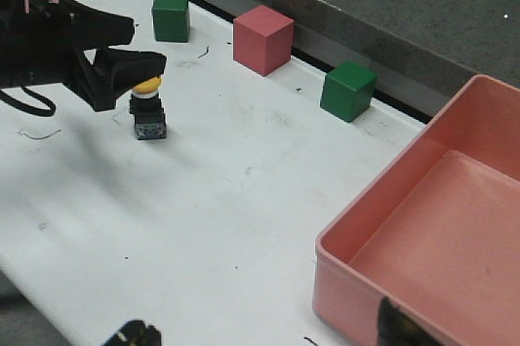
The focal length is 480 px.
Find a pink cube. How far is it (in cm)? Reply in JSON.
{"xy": [262, 31], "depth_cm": 63.1}
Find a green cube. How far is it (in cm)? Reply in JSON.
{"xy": [349, 85], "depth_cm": 58.6}
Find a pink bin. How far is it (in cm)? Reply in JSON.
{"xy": [458, 234], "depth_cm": 50.4}
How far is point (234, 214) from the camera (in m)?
0.512
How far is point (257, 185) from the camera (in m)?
0.541
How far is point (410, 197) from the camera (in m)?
0.534
